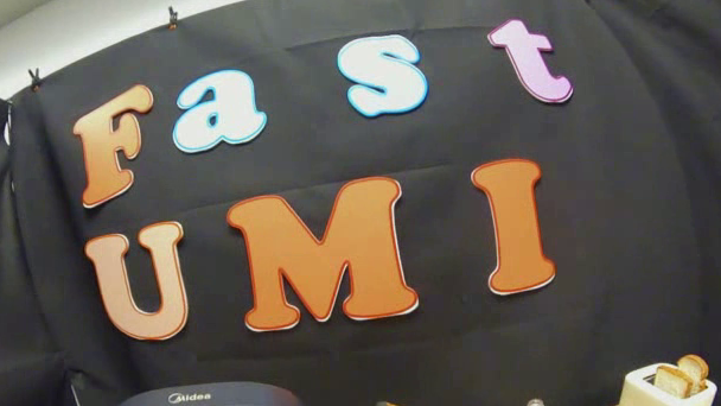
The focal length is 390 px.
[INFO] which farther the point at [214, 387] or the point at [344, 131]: the point at [344, 131]
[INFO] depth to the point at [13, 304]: 25.9 inches
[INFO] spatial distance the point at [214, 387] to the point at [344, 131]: 25.5 inches
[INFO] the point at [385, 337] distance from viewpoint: 28.3 inches
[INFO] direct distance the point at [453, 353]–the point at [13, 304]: 44.0 inches
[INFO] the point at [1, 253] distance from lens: 26.9 inches
